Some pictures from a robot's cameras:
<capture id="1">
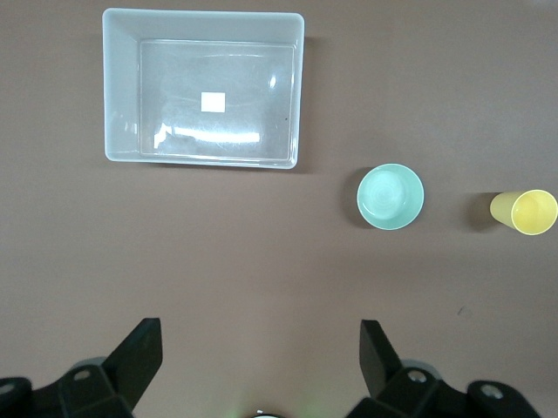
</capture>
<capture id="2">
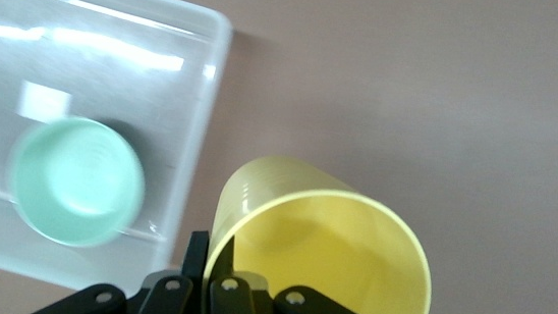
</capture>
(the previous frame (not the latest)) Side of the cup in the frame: right.
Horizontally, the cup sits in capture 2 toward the left.
